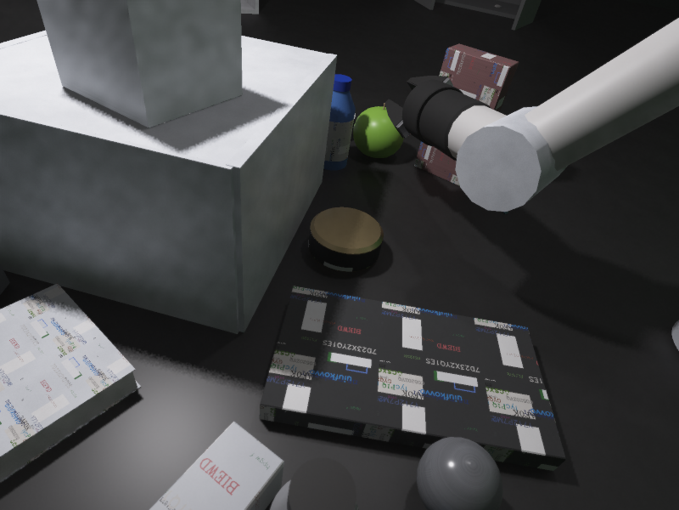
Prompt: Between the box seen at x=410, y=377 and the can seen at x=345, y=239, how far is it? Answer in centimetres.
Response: 17.1cm

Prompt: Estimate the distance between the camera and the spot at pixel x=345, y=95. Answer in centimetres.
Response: 57.9cm

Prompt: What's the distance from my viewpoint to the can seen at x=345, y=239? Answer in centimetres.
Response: 46.1cm

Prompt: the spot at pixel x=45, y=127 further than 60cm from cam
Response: No

